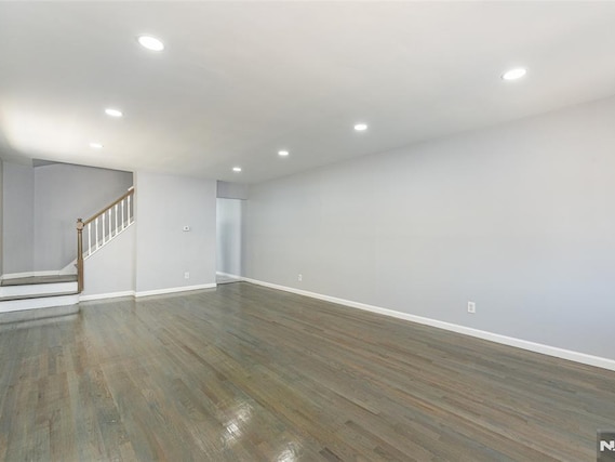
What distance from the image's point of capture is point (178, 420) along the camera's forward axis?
210cm

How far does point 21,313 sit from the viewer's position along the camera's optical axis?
195 inches

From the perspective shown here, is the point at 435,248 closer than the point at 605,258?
No

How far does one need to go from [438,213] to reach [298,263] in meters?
3.22

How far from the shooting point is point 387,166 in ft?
15.4

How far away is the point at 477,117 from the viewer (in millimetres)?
3263

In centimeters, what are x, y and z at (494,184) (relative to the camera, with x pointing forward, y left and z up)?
(350, -229, 57)

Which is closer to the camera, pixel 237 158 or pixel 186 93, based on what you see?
pixel 186 93

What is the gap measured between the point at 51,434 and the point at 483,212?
4475mm

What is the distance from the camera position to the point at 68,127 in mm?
3704

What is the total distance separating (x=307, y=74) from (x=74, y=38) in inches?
62.9

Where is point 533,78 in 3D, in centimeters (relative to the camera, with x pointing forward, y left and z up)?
(244, -194, 131)

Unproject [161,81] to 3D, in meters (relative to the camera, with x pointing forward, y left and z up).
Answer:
(2.57, 1.24, 1.27)

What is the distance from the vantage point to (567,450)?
1.72 m

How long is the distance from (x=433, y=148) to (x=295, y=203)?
320 centimetres

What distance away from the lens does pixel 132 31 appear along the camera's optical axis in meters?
1.94

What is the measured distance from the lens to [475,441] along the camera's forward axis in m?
1.82

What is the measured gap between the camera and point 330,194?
5689 mm

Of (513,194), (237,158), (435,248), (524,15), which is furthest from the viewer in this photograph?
(237,158)

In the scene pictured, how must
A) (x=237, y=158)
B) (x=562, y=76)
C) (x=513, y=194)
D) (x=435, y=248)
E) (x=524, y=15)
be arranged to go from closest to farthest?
(x=524, y=15)
(x=562, y=76)
(x=513, y=194)
(x=435, y=248)
(x=237, y=158)

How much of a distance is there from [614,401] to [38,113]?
5990 mm

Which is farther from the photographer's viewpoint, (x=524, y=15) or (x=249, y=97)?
(x=249, y=97)

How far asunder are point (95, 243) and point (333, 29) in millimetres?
6722
